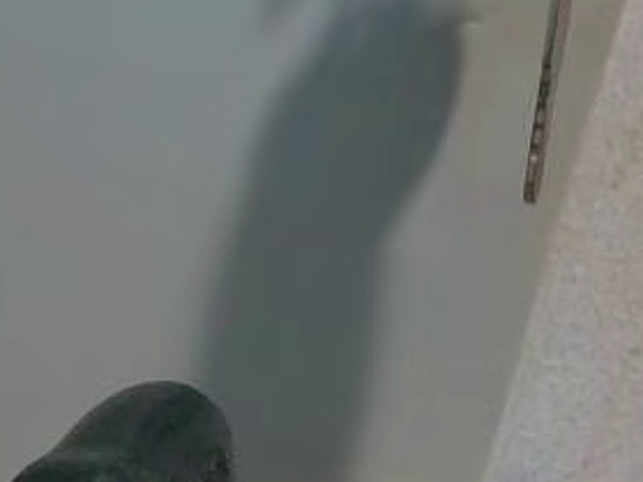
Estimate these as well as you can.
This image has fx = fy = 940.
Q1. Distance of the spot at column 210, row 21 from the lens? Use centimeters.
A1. 18.9 cm.

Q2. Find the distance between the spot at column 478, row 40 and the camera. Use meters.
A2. 0.213 m.

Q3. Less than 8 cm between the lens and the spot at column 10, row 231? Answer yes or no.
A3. No.

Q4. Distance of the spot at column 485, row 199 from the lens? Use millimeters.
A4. 227 mm.

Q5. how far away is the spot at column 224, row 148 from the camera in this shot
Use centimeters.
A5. 19.8 cm.

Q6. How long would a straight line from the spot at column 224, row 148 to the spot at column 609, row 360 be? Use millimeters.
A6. 131 mm.

